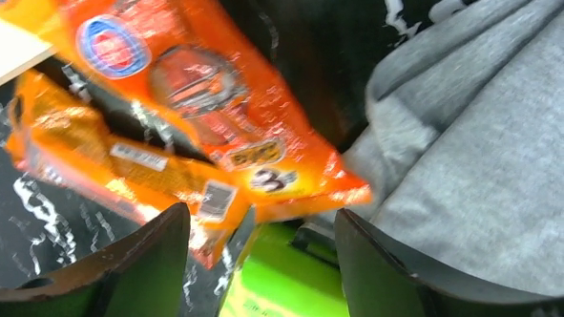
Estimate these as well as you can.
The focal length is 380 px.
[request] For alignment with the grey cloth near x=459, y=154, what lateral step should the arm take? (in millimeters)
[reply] 93 mm to the right
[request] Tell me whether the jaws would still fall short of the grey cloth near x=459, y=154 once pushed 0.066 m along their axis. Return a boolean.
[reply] false
